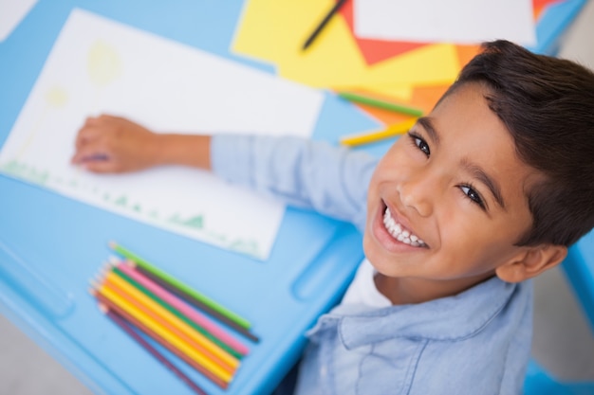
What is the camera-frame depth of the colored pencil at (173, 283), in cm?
53.2
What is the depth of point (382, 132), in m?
0.64
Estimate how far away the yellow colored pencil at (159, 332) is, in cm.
51.6
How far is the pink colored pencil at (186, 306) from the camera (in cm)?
52.8
